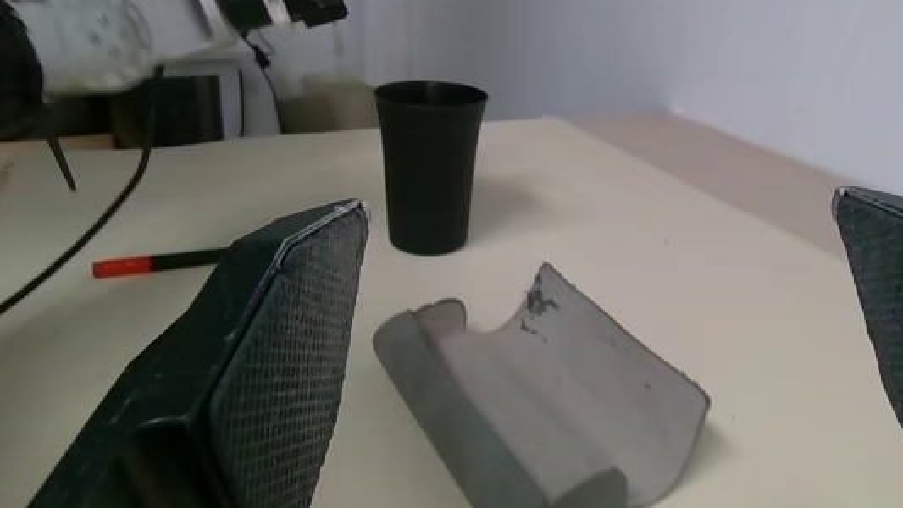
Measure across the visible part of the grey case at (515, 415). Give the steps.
Actual size ≈ 11.2 cm
Endpoints: (444, 461), (635, 339)
Apparent size = sqrt((635 - 444)^2 + (461 - 339)^2) = 227 px
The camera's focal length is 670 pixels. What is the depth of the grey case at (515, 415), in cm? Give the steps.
Distance = focal length * actual size / apparent size = 670 * 11.2 / 227 = 33.1 cm
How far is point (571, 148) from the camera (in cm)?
76.6
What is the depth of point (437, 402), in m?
0.304
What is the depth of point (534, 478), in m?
0.264
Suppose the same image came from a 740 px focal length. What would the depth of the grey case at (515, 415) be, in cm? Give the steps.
Distance = focal length * actual size / apparent size = 740 * 11.2 / 227 = 36.5 cm
